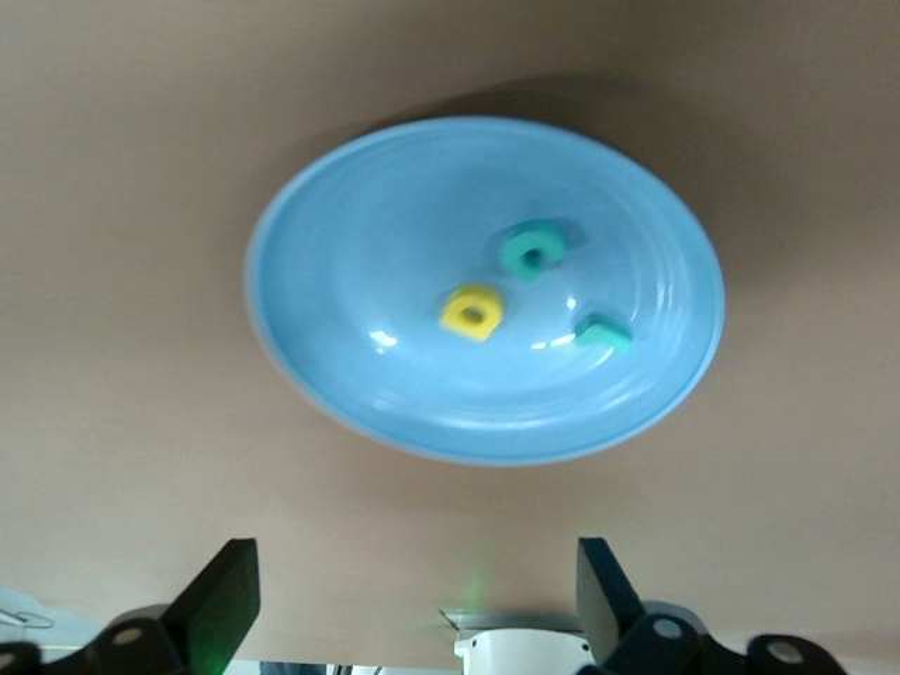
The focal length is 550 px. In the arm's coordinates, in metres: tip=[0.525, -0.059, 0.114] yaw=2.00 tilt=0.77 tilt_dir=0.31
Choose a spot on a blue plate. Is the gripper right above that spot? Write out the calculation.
Blue plate: pixel (352, 283)
Where the gripper would land: (457, 294)
Offset right in the picture ≈ -0.047 m
Offset up in the picture ≈ 0.002 m
Picture right, in the arm's axes = (cos(yaw), sin(yaw)) = (cos(2.00), sin(2.00)) = (-0.416, 0.909)
Picture up, in the arm's axes = (-sin(yaw), cos(yaw)) = (-0.909, -0.416)
Move = offset right × picture right + offset up × picture up = -0.047 × (-0.416, 0.909) + 0.002 × (-0.909, -0.416) = (0.018, -0.044) m
Goal = tip + move = (0.525, -0.059) + (0.018, -0.044) = (0.543, -0.103) m
Distance to move = √(0.018² + (-0.044)²) = 0.048 m
Lined up (within 0.02 m)? 0.048 ≥ 0.02, so no
